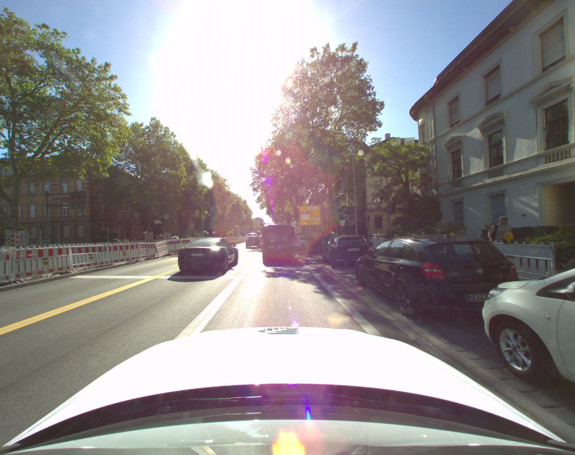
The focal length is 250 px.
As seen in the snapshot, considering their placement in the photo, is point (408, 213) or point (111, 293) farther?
point (408, 213)

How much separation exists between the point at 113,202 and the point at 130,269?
3031 cm

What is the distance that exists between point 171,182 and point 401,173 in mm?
31645

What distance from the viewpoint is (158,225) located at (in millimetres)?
58457

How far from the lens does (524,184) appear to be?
14.2 m

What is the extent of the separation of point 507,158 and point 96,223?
5074 centimetres

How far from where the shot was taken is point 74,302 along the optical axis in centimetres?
556

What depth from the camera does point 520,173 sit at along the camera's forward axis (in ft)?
47.0

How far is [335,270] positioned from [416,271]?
20.1ft

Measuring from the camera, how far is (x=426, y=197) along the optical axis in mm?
21456

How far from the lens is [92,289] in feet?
21.9

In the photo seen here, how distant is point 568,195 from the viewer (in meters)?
13.4

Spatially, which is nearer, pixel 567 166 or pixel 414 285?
pixel 414 285

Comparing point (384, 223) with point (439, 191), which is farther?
point (384, 223)

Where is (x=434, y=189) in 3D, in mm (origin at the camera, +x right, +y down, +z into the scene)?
(12227, -3135, 21558)

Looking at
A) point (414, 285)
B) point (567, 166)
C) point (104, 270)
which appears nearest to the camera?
point (414, 285)

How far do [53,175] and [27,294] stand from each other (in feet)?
65.7

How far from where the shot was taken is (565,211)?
528 inches

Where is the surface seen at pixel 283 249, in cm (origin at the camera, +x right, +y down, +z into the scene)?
(-27, 130, 1472)

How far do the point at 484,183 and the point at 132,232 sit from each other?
58112mm

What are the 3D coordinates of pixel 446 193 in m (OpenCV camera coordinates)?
(12.30, -2.57, 20.08)

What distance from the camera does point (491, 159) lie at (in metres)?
16.4

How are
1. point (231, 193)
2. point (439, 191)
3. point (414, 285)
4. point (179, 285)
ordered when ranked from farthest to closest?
point (231, 193) → point (439, 191) → point (179, 285) → point (414, 285)
